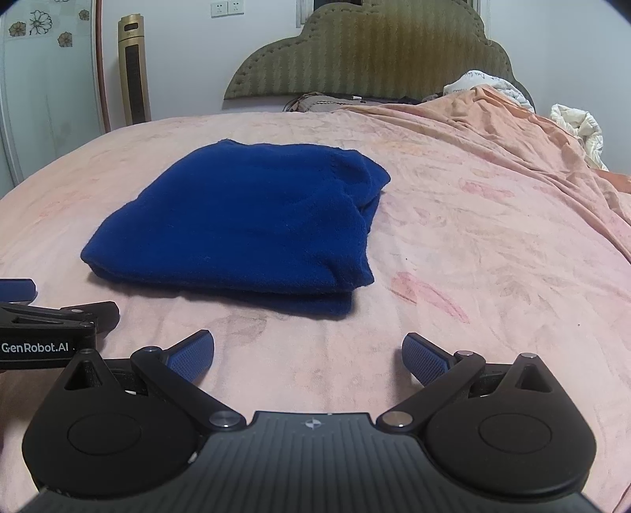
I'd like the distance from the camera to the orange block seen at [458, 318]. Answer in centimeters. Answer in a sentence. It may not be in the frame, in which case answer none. none
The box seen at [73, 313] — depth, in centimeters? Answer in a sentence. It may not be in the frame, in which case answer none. none
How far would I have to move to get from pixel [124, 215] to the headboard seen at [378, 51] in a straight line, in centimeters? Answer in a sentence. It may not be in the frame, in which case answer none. The vector from pixel [124, 215] to the headboard seen at [378, 51] has a length of 160.6 cm.
